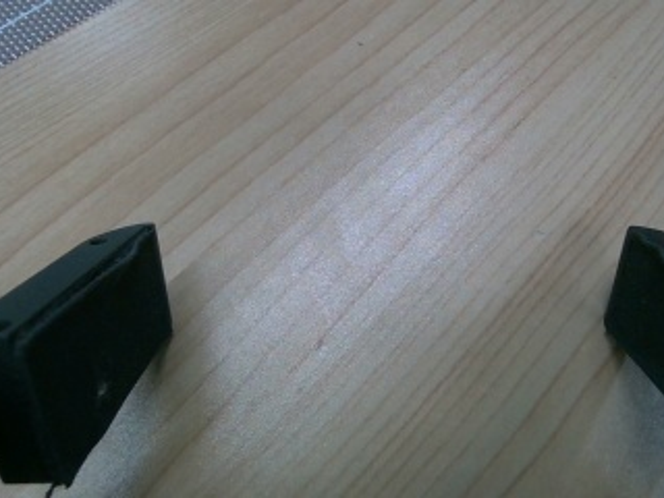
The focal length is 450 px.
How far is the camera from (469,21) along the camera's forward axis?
0.129 meters

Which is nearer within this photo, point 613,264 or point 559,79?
point 613,264

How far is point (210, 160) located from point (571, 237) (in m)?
0.089

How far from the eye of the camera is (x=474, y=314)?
0.096m

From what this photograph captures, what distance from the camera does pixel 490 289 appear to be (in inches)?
3.87

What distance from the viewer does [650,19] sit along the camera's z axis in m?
0.127

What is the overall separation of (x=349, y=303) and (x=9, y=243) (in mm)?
79

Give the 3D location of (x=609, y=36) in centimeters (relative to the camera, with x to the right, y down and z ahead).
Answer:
(8.1, -6.2, 12.5)

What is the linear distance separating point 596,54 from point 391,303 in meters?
0.095

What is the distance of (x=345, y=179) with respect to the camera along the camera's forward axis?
11.0 cm

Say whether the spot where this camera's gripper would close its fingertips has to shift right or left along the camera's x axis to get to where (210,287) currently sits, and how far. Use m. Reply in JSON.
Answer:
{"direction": "left", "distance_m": 0.043}

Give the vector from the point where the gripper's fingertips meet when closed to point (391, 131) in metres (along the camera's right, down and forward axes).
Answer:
(-0.001, -0.032, 0.004)

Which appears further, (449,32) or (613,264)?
(449,32)

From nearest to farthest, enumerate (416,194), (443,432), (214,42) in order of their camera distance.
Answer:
(443,432)
(416,194)
(214,42)

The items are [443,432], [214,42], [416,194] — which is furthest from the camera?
[214,42]

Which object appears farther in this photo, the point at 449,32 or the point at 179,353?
the point at 449,32

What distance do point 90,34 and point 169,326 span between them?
0.092 metres

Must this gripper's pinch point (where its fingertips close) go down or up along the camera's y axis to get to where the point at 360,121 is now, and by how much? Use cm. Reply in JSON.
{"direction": "up", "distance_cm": 3.5}

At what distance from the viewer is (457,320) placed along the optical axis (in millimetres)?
96

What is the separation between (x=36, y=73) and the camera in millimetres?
127

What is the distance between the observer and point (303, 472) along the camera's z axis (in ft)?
0.283

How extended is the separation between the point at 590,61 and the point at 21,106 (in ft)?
0.508

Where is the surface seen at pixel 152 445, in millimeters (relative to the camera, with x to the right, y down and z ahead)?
(-35, 38, 89)

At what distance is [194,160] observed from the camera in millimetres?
114

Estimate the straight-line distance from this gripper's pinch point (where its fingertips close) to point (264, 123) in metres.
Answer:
0.049

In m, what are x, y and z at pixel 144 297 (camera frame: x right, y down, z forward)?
(-0.032, 0.008, 0.080)

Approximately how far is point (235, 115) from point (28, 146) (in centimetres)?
5.2
